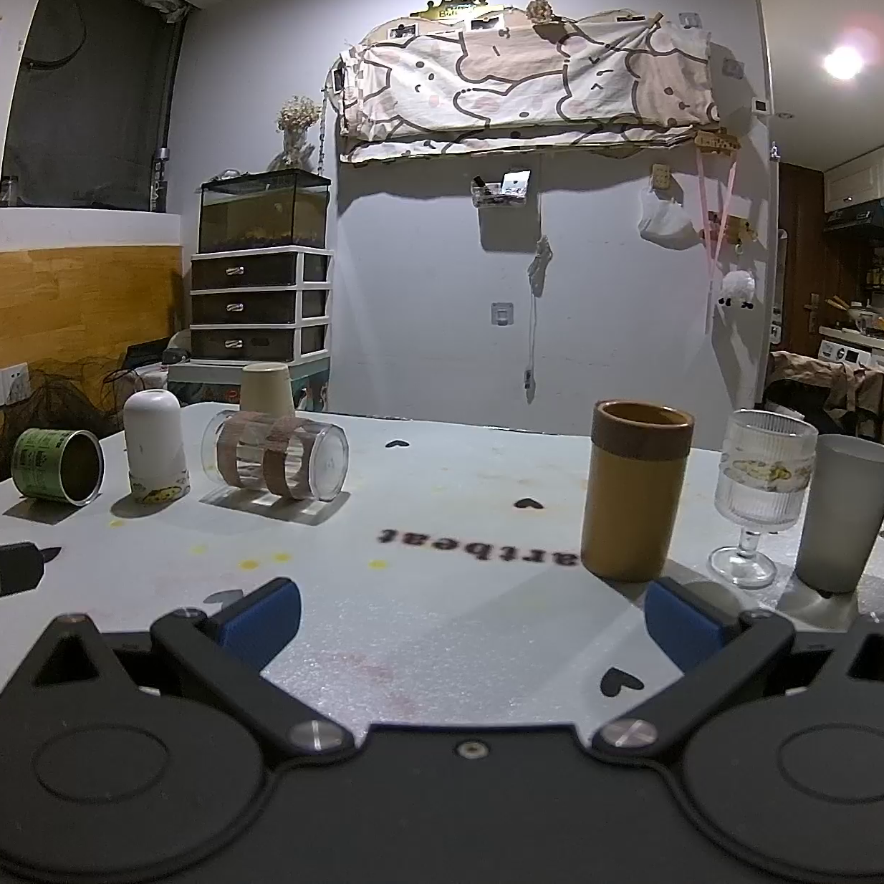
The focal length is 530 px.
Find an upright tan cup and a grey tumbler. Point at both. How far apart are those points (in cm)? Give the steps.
Upright tan cup: pixel (638, 488), depth ≈ 34.7 cm
Grey tumbler: pixel (846, 512), depth ≈ 32.2 cm
Offset in the image plane ≈ 16.4 cm
Depth offset = 34.7 - 32.2 = 2.5 cm
Total distance = √(offset in the image plane² + depth offset²) = √(16.4² + 2.5²) = 16.6 cm
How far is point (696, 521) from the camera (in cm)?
47.0
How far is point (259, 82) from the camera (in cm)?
120.6
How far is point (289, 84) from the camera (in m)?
1.20
